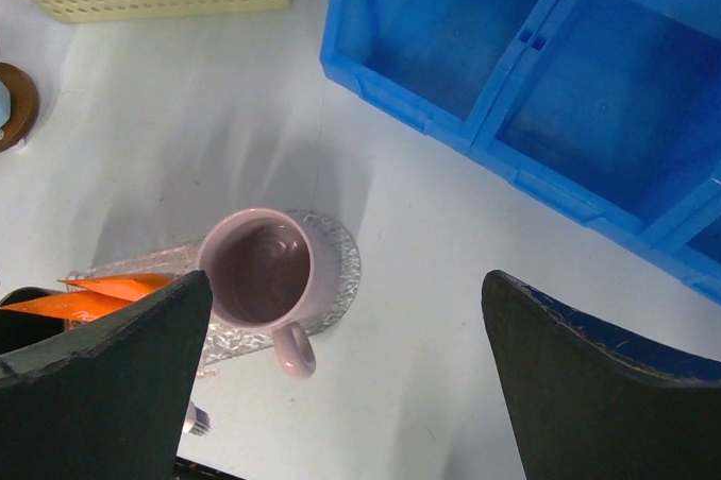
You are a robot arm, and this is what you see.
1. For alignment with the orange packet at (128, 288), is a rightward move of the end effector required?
No
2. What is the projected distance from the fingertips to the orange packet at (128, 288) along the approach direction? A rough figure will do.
About 8 cm
